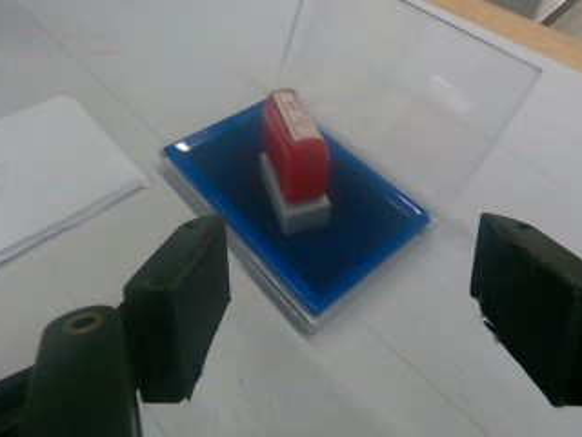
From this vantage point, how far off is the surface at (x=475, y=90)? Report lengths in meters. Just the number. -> 0.183
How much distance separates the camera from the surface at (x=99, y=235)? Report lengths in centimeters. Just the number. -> 21.3
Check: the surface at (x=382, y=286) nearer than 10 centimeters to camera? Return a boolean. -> False
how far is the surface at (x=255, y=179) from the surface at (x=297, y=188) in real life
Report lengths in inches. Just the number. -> 1.6
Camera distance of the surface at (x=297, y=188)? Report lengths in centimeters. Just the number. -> 18.2
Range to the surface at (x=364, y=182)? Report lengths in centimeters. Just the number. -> 21.3
